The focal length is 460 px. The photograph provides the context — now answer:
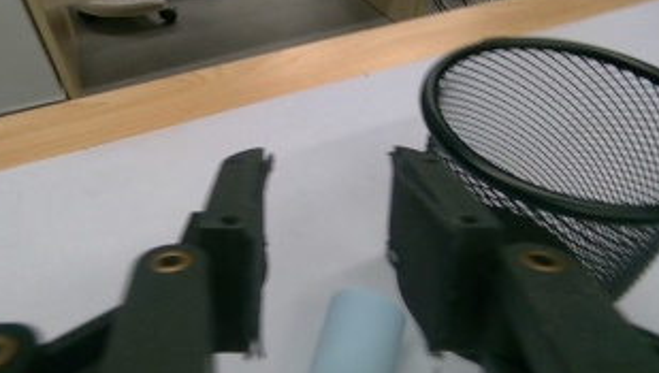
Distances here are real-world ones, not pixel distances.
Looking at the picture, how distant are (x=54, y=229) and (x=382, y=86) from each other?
0.226 metres

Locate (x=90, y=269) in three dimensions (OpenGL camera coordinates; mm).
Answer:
(-115, -40, -213)

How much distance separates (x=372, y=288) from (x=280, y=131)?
12.2 cm

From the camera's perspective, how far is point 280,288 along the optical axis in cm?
21.1

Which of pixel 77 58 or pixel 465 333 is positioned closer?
pixel 465 333

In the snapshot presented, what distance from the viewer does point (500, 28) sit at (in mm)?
419

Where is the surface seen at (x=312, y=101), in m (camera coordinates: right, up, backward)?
(-0.012, 0.058, -0.313)

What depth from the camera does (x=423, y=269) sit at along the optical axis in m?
0.090

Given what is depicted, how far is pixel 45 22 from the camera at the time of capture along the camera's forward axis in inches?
42.51

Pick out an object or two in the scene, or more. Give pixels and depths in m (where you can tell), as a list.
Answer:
- black mesh cup [576,160]
- hairbrush [355,357]: 0.173 m

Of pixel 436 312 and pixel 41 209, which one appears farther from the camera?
pixel 41 209

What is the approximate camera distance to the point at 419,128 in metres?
0.295

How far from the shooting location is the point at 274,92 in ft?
1.157

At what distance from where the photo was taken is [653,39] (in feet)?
1.233

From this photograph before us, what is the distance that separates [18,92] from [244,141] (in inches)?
46.69

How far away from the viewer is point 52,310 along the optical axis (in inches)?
7.76

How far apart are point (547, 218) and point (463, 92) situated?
0.069 metres

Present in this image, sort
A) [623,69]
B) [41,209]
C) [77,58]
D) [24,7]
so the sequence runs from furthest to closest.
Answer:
[77,58]
[24,7]
[41,209]
[623,69]
